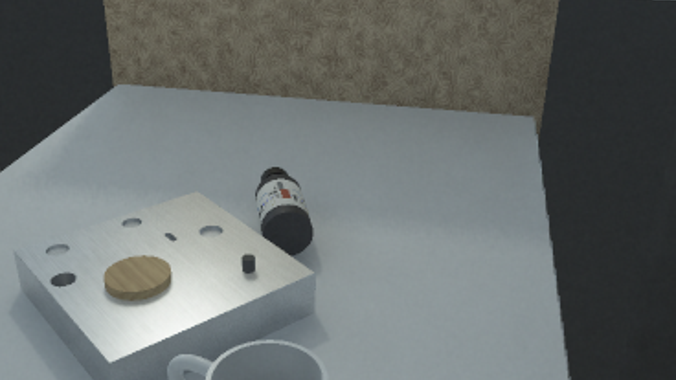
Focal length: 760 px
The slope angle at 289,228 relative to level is 90 degrees.
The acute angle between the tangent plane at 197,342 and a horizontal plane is 90 degrees.
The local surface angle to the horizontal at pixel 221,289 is 0 degrees.
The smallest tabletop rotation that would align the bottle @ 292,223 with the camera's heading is 11 degrees.
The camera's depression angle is 27 degrees.
